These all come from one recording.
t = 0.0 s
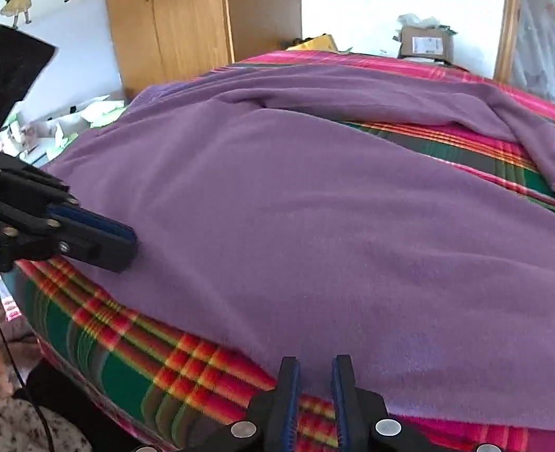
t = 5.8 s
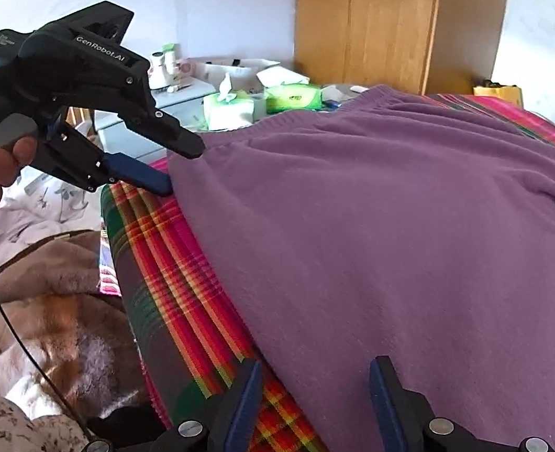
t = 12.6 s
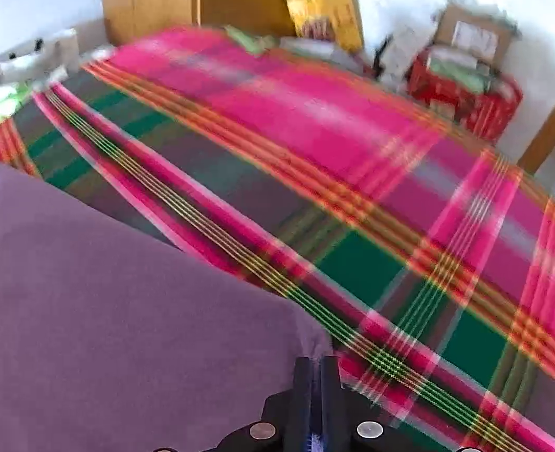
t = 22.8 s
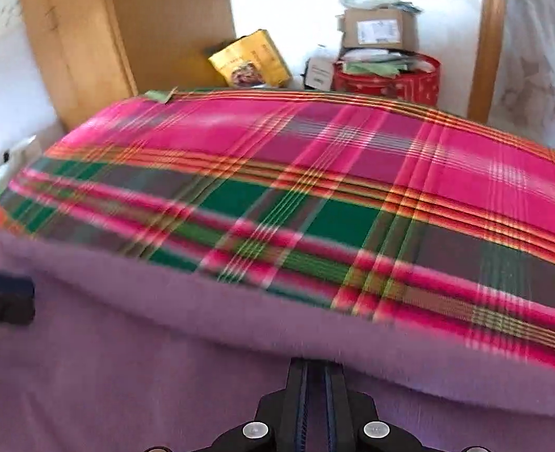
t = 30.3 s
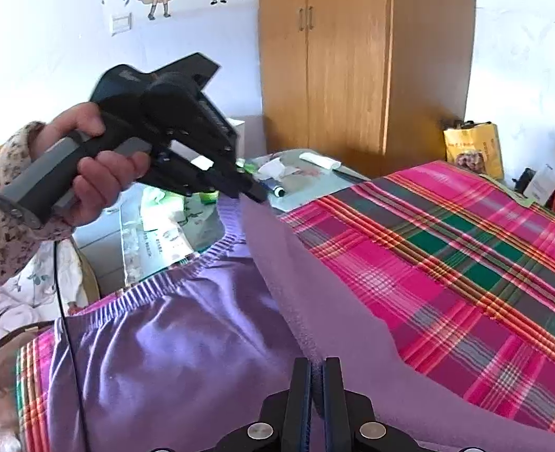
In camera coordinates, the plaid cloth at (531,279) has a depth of 27 centimeters.
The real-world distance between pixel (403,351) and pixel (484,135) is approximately 122 centimeters.
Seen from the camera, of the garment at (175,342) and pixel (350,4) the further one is pixel (350,4).
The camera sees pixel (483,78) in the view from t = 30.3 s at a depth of 108 centimeters.
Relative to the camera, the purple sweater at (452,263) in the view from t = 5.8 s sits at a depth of 15 centimeters.
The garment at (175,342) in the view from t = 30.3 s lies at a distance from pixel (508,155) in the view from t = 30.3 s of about 141 centimeters.
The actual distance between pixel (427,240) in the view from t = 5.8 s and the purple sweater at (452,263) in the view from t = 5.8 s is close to 2 centimeters.
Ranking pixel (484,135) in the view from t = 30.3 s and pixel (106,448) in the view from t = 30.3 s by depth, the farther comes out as pixel (484,135) in the view from t = 30.3 s.
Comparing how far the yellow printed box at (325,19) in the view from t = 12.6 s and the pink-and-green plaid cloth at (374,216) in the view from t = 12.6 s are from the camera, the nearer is the pink-and-green plaid cloth.
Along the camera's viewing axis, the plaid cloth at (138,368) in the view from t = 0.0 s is 13 centimeters out.
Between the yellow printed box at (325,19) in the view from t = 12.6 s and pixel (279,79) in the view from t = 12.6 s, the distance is 89 centimeters.
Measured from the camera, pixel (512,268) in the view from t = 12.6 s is 17 centimeters away.
